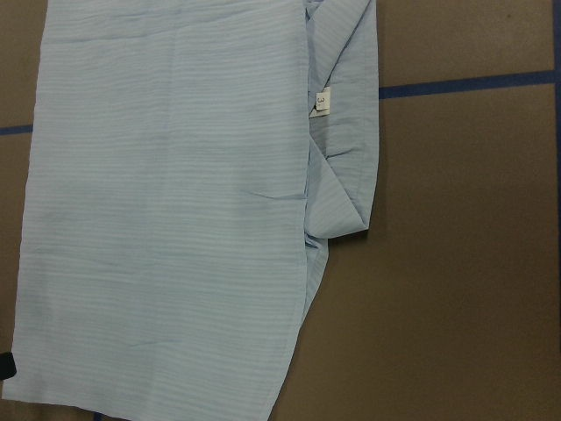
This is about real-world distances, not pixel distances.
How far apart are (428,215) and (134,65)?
1.110ft

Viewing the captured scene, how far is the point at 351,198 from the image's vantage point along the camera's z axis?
1.087 ft

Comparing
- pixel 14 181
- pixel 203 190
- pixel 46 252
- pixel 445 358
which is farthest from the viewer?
pixel 14 181

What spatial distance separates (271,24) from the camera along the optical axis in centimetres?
38.1

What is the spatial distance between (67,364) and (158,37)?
35.0 centimetres

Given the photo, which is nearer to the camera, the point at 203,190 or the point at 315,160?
the point at 315,160

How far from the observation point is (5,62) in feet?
1.712

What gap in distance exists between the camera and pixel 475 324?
0.949ft

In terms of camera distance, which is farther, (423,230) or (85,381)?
(85,381)

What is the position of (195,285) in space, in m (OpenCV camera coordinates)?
(-0.079, 0.070, 0.374)

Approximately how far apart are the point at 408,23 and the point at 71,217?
0.383 metres

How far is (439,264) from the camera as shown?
0.993ft

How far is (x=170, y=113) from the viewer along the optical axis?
408 millimetres

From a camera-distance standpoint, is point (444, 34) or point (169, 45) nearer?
point (444, 34)

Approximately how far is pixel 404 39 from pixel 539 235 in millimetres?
184

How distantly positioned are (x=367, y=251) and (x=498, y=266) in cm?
9.3

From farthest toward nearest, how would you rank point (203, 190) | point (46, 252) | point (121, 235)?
point (46, 252)
point (121, 235)
point (203, 190)

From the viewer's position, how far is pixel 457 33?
0.320m

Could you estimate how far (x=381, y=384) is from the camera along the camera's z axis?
306 millimetres

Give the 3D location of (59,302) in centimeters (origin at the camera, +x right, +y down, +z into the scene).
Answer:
(-23.3, 9.7, 42.4)

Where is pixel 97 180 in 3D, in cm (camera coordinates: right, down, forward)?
(-19.6, -3.1, 43.1)

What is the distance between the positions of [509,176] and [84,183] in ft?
1.326

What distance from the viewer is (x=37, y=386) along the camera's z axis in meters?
0.418
